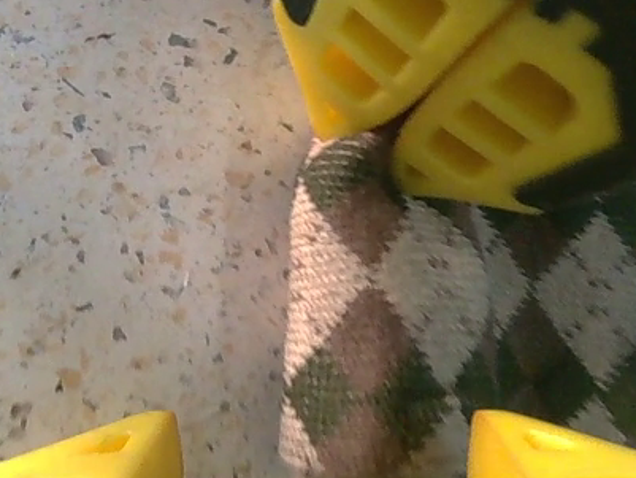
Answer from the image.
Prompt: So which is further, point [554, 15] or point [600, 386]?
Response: Point [600, 386].

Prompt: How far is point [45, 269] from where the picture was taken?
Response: Around 110 mm.

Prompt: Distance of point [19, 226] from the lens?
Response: Around 109 mm.

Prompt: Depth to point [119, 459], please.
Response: Around 75 mm.

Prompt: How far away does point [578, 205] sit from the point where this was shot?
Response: Around 132 mm.

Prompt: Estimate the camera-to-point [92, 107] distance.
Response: Around 117 mm.

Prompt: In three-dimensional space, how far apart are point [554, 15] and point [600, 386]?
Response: Around 93 mm.

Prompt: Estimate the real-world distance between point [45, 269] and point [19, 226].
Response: Around 9 mm.

